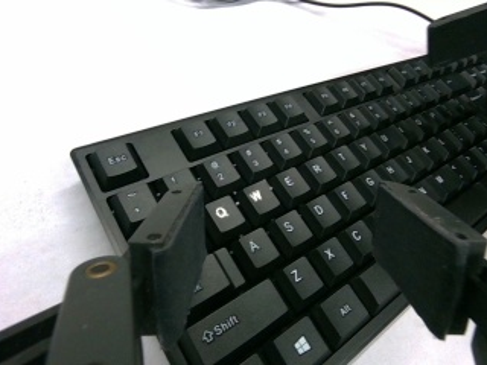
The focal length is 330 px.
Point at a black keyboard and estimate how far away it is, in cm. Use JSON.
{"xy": [291, 154], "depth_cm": 16.5}
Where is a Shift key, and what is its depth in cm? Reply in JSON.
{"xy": [230, 330], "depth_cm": 11.5}
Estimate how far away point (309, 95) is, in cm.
19.9
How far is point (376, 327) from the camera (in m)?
0.136
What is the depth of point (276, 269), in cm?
13.7
